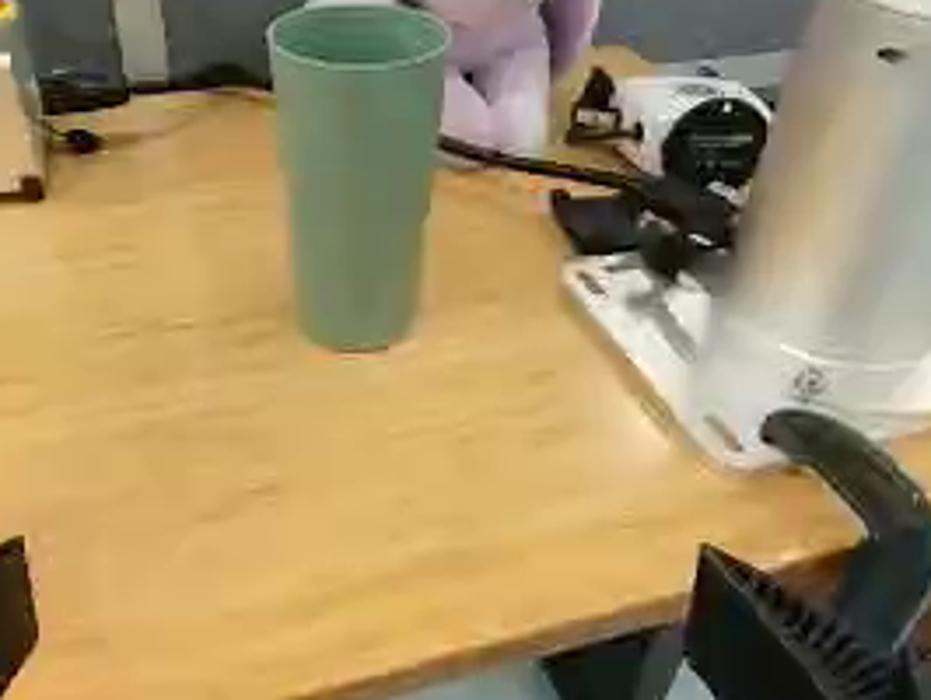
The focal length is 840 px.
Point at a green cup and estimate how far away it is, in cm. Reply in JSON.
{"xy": [369, 92], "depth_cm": 37.6}
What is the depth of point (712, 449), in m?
0.426
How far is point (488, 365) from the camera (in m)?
0.480
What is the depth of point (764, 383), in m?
0.445
